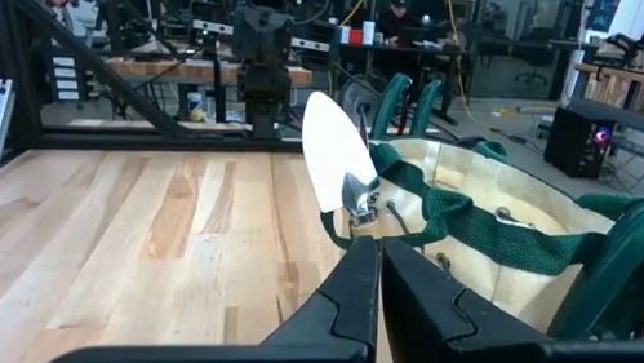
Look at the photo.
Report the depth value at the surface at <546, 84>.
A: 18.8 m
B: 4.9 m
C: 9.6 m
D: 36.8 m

B

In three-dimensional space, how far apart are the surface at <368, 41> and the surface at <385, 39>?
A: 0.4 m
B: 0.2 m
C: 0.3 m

C

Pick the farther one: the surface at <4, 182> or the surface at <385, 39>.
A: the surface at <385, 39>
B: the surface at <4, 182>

A

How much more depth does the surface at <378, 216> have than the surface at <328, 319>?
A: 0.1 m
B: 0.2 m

B

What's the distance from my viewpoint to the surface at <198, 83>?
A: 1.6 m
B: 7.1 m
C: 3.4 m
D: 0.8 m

A

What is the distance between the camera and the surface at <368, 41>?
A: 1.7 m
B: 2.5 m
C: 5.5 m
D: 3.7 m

D

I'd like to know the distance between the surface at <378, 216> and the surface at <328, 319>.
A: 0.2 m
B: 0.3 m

A

